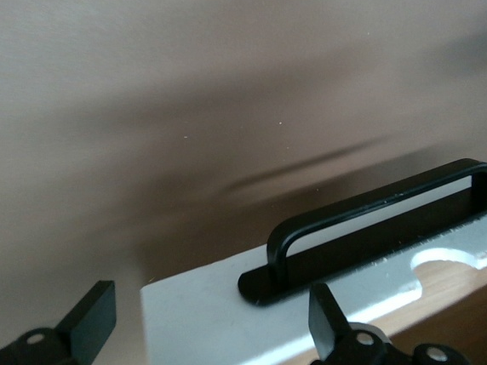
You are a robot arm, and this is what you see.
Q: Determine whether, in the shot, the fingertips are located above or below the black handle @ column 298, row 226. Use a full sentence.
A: The fingertips appear below the black handle @ column 298, row 226 in the shot.
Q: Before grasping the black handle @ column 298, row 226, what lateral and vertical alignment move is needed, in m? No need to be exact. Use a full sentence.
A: To center the black handle @ column 298, row 226 on the tool axis, the gripper moves 0.05 m right and 0.02 m up.
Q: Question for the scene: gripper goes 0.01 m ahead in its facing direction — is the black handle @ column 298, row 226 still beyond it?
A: yes
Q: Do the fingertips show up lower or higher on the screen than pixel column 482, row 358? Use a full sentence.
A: The fingertips are higher in the camera image.
